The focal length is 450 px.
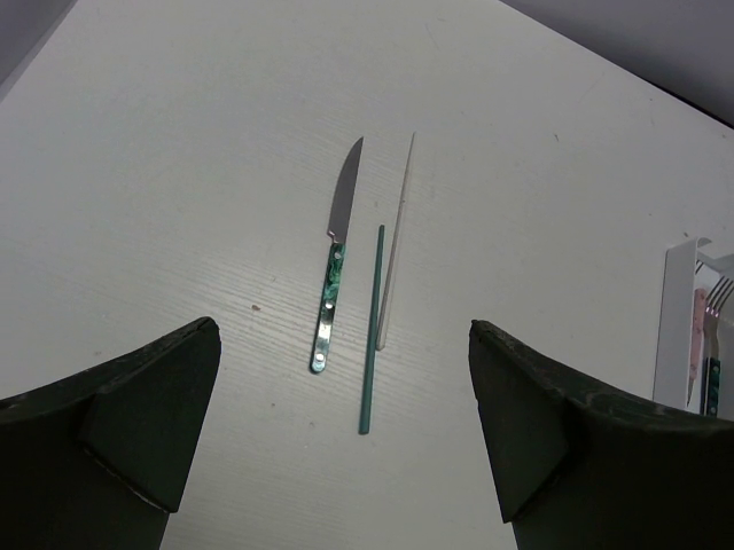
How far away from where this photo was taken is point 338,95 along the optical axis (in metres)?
0.46

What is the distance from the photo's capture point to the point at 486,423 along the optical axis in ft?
0.42

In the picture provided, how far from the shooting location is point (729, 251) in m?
0.56

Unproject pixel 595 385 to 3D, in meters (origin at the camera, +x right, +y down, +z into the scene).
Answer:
(0.048, 0.021, 0.090)

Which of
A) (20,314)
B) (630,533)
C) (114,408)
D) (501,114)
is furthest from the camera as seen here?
(501,114)

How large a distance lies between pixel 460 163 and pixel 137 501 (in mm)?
446

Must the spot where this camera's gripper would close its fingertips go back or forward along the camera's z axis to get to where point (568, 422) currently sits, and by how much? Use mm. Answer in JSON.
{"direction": "back", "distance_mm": 72}

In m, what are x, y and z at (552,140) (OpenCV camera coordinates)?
(0.228, -0.164, 0.527)

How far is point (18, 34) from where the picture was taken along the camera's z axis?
0.38 meters

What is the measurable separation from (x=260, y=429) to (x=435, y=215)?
0.26 metres

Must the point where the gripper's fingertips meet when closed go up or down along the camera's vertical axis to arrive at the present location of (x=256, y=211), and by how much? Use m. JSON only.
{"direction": "up", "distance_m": 0.077}

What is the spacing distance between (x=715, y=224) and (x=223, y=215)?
60.1 centimetres

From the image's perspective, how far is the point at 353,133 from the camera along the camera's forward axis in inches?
17.66

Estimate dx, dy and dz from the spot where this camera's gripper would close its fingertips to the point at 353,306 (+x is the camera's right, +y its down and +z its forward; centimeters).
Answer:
(0.1, 0.7, 24.8)

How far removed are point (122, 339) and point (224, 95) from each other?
0.783ft

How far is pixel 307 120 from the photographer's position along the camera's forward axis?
0.44m

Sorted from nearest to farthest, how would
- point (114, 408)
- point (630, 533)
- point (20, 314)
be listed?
1. point (630, 533)
2. point (114, 408)
3. point (20, 314)

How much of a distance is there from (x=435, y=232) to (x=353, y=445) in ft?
0.70

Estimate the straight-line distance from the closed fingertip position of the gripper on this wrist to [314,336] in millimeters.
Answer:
235

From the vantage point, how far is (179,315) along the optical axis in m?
0.35

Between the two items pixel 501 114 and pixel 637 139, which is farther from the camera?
pixel 637 139

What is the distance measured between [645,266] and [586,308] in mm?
108

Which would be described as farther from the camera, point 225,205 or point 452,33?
point 452,33

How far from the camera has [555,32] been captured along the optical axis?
586 millimetres

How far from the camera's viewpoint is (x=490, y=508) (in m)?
0.38

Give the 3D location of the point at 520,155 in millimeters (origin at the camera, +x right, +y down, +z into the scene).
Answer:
(182, -140, 505)
